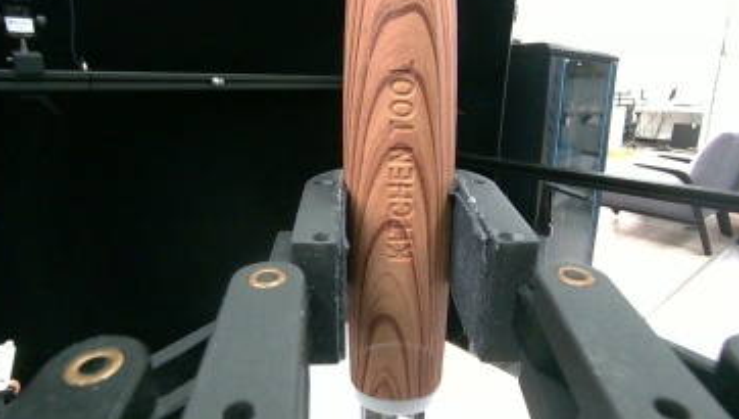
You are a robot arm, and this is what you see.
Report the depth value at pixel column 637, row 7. 366.2 cm
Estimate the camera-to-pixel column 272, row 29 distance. 113.2 cm
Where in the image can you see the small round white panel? Small round white panel not visible
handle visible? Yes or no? Yes
